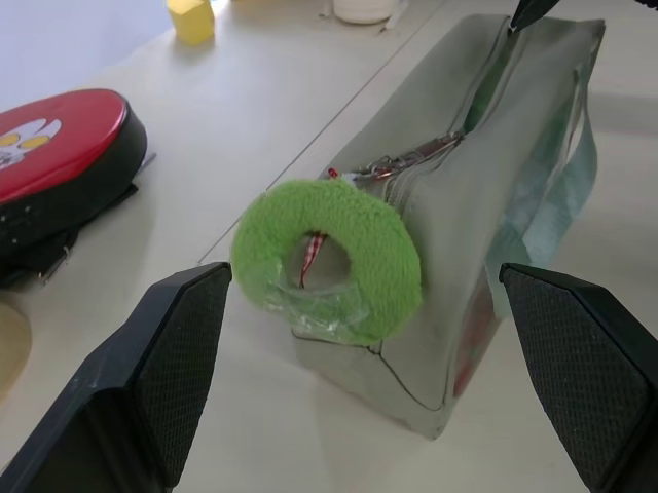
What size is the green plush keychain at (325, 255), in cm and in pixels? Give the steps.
Real span ≈ 7.1 cm
Edge pixels: (245, 213), (419, 305)
Span in the image = √((419 − 245)² + (305 − 213)²) = 197 px
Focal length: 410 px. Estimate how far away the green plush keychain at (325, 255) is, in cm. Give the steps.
Depth = focal length × real span ÷ span in the image = 410 × 7.1 ÷ 197 = 14.8 cm
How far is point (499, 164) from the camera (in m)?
0.16
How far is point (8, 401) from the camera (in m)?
0.28
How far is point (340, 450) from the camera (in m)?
0.23
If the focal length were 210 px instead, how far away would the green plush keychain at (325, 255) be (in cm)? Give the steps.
Depth = focal length × real span ÷ span in the image = 210 × 7.1 ÷ 197 = 7.6 cm
